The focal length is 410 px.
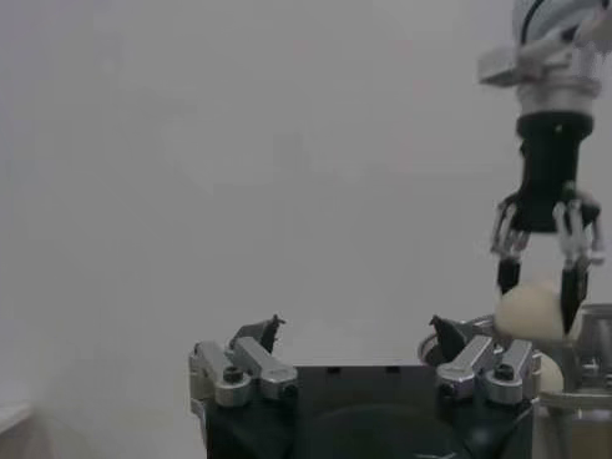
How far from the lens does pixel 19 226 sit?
68.5 centimetres

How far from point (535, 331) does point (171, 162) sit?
0.571 meters

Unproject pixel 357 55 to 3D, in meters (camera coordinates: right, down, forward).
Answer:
(0.086, -0.289, 0.683)

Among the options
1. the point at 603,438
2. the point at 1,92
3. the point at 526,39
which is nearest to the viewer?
the point at 603,438

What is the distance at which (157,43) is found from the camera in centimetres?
67.5

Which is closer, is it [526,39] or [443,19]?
[526,39]

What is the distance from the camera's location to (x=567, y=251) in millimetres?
340

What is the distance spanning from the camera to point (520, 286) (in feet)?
1.292

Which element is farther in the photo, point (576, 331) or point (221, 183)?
point (221, 183)

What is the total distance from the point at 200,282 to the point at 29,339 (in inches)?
11.45

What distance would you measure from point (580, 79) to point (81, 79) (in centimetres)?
69.0

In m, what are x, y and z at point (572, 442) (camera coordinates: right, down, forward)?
(0.177, 0.141, 0.257)

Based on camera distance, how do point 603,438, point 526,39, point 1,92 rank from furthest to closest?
point 1,92 → point 526,39 → point 603,438

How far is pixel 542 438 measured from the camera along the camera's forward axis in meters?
0.268

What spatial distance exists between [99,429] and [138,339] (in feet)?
0.543

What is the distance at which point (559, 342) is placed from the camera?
0.364m

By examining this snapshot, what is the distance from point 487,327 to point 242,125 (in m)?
0.477

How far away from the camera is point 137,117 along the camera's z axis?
0.680 metres

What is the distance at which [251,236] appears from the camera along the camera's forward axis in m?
0.689

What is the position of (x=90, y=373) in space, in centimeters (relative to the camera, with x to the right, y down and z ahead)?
(-35.5, 23.7, 69.4)

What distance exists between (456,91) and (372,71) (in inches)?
5.96

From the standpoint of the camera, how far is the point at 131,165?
0.682 m
